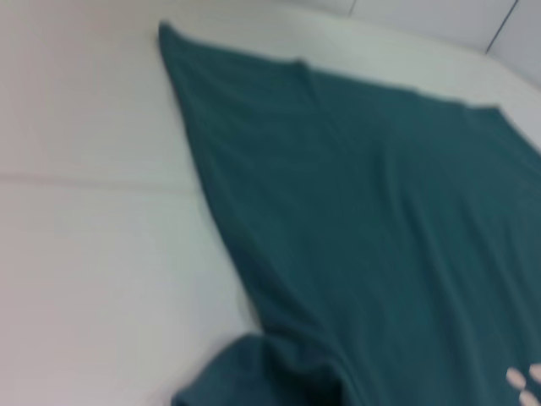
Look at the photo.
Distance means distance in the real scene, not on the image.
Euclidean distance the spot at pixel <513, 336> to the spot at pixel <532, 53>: 0.90 meters.
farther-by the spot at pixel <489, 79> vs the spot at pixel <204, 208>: 0.61 meters.
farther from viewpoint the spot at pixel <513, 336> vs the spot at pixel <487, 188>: The spot at pixel <487, 188>.
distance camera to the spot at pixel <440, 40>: 1.09 meters.
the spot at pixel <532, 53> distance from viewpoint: 1.07 meters.
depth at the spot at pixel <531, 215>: 0.54 meters.
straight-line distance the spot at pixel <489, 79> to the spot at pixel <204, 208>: 0.80 meters.
